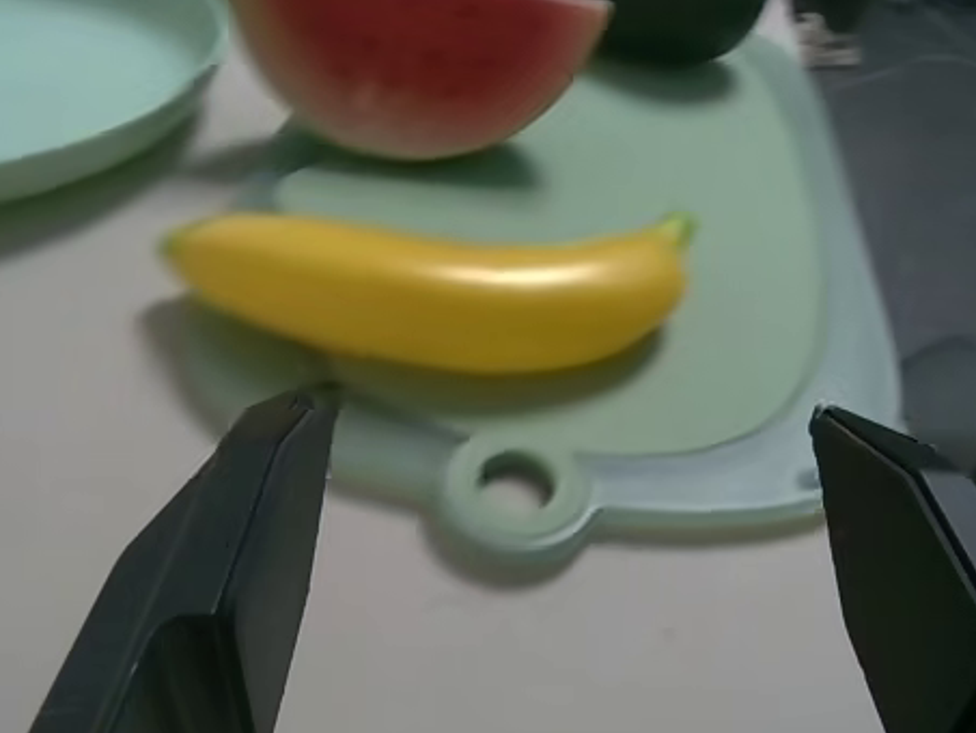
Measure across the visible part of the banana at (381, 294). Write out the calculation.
Physical span ≈ 13.0 cm
Endpoints: (194, 294), (681, 296)
Span in pixels = √((681 − 194)² + (296 − 294)²) = 487 px
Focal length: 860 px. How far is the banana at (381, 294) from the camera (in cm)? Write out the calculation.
Distance = focal length × physical span ÷ span in pixels = 860 × 13.0 ÷ 487 = 23.0 cm
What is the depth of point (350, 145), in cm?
28.5
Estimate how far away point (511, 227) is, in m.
0.286
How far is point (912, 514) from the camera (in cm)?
9.7
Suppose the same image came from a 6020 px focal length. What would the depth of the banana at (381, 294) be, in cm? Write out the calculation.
Distance = focal length × physical span ÷ span in pixels = 6020 × 13.0 ÷ 487 = 160.7 cm
